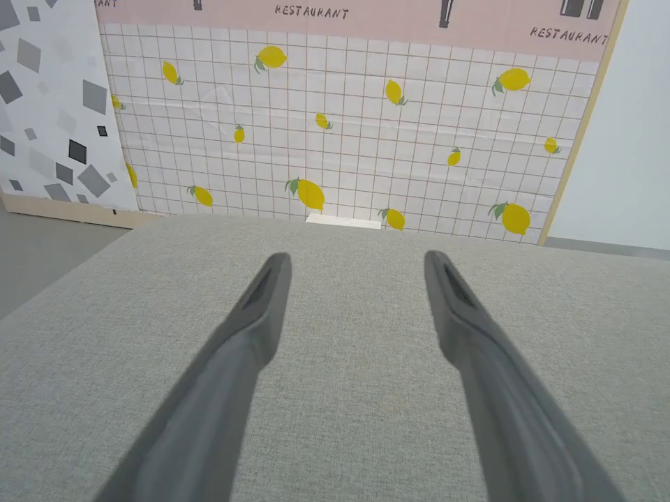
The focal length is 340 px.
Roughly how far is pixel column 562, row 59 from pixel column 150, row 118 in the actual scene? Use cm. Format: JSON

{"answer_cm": 105.0}

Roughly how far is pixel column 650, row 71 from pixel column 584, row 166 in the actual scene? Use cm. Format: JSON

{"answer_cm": 28.9}

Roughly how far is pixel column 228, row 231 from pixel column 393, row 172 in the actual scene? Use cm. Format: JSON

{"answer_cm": 57.7}

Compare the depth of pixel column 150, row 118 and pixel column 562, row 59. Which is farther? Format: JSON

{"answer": "pixel column 150, row 118"}

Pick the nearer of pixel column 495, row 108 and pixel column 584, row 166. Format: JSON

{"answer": "pixel column 495, row 108"}

